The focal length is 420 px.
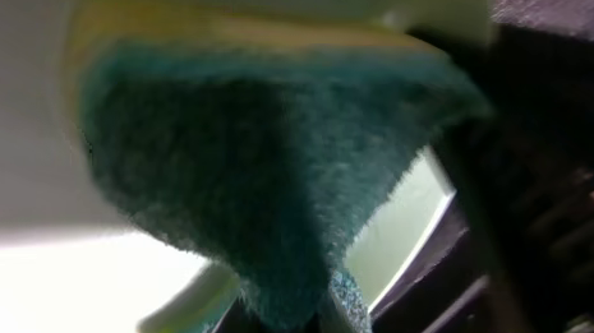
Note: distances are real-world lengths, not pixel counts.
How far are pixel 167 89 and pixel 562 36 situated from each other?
66 millimetres

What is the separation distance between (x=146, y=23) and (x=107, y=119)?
0.053 feet

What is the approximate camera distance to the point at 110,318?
0.10 m

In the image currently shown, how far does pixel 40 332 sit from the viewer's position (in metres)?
0.09

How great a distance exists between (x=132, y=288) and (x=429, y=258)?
141mm

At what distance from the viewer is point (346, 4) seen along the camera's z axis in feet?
0.26

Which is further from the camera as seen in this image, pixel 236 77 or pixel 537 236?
pixel 537 236

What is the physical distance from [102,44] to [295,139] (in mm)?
33

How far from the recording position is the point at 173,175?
0.218 feet

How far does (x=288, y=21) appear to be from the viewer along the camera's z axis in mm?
74

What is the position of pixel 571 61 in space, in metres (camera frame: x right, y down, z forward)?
(0.044, -0.017, 0.067)

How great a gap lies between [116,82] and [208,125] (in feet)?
0.05

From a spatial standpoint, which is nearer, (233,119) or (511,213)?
(233,119)

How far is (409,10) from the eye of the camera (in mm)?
84

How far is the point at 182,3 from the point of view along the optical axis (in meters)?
0.07

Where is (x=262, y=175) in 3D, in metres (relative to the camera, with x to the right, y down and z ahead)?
(-0.006, 0.001, 0.066)

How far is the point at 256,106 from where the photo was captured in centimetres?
6.2

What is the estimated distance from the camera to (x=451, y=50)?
73 millimetres

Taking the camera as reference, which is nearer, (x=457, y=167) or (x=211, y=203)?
(x=211, y=203)

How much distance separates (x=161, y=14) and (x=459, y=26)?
0.05 meters

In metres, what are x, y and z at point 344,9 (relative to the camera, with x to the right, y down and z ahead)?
(0.009, -0.031, 0.081)
